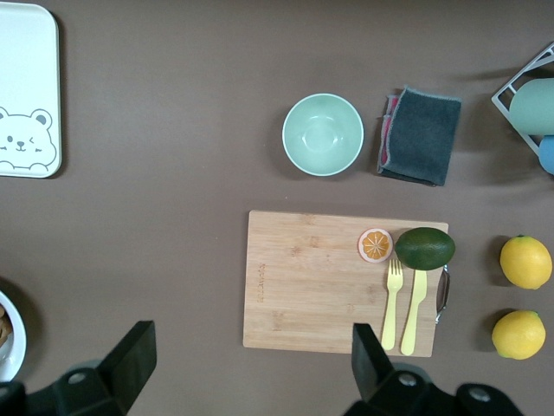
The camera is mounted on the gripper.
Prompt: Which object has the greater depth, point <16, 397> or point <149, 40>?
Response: point <149, 40>

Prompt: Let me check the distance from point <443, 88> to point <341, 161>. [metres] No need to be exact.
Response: 0.21

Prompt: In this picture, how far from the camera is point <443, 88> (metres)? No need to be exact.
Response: 0.54

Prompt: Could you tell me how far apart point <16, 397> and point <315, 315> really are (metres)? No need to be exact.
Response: 0.51

